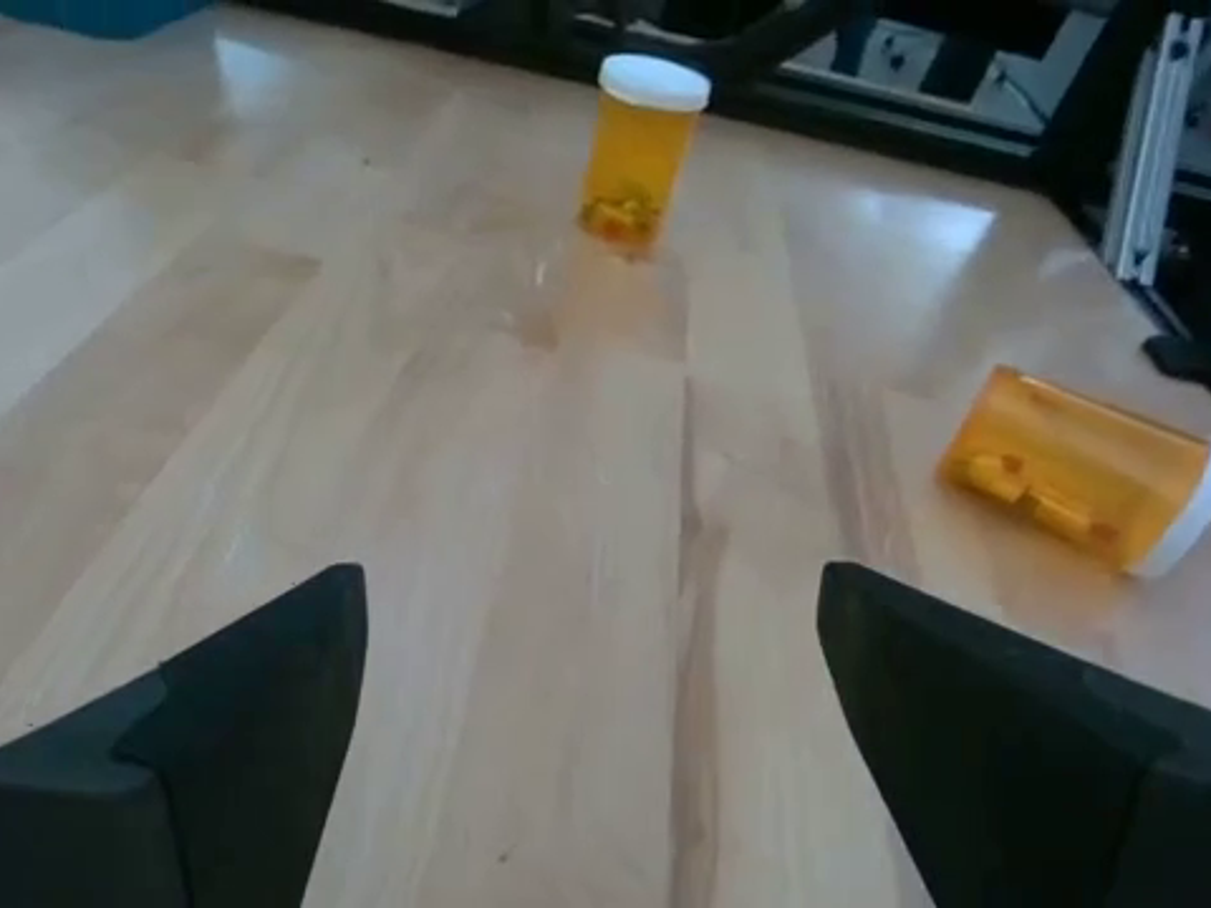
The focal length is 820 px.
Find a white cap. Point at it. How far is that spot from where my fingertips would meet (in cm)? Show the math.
Where the fingertips would meet: pixel (599, 604), depth ≈ 11.0 cm
White cap: pixel (644, 79), depth ≈ 32.1 cm
Ahead = object depth - fingertip depth = 32.1 - 11.0 = 21.1 cm
Right of the fingertips ≈ 3.8 cm
Down from the fingertips ≈ -17.0 cm
Distance = √(ahead² + right² + down²) = √(21.1² + 3.8² + (-17.0)²) = 27.4 cm
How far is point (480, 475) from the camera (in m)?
0.235
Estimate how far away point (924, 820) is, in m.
0.085
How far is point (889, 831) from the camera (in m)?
0.174
